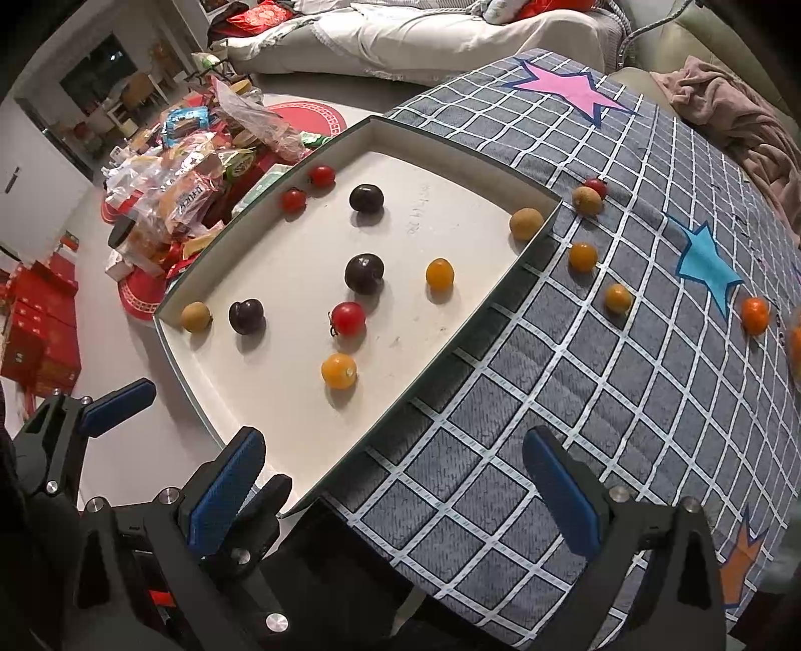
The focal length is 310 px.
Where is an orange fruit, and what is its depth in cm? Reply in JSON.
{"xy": [582, 256], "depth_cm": 18.9}
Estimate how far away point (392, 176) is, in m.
0.255
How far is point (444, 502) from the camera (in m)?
0.170
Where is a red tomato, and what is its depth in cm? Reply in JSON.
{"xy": [346, 317], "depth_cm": 19.5}
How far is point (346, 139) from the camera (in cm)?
25.1
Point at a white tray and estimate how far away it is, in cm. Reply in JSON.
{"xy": [449, 200], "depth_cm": 23.6}
